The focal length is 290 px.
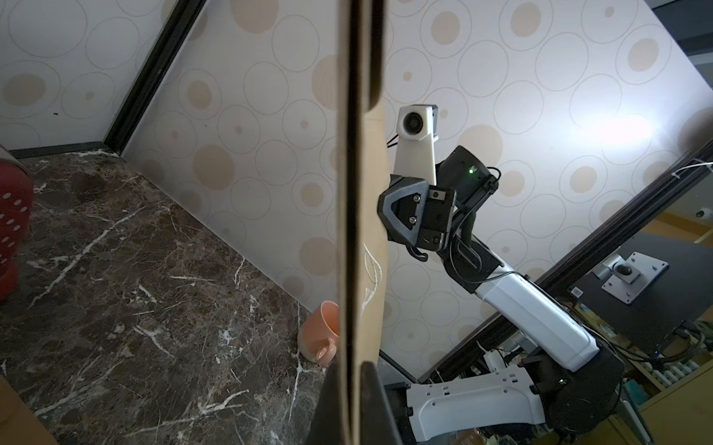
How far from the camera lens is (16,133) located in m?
0.48

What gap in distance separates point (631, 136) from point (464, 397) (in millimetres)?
640

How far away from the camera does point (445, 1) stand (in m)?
0.59

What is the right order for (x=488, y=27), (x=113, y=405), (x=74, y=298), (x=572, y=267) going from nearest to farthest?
(x=113, y=405)
(x=74, y=298)
(x=488, y=27)
(x=572, y=267)

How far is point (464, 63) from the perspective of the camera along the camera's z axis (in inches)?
24.44

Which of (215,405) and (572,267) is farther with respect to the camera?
(572,267)

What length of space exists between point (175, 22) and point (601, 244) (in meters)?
1.06

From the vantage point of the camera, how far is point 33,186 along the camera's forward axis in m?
0.29

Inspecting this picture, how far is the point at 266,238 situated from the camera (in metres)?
0.77

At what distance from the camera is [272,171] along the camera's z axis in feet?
2.33

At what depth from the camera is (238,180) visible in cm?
72.1

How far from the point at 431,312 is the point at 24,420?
0.75 m

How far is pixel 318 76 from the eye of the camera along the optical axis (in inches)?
25.23

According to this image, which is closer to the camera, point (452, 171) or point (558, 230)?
point (452, 171)

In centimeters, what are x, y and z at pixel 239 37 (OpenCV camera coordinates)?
(-25.9, -38.2, 62.5)

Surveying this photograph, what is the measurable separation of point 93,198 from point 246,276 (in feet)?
1.02

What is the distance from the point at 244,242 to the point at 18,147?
1.447 ft

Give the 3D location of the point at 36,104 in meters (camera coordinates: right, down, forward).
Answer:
(-0.549, -0.190, 0.481)

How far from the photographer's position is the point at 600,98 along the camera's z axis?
628 millimetres

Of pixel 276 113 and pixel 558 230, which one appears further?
pixel 558 230

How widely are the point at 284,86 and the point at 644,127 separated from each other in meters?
0.80

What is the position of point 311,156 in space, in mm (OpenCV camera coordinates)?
(-109, -148, 695)

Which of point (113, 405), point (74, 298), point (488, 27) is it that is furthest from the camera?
point (488, 27)
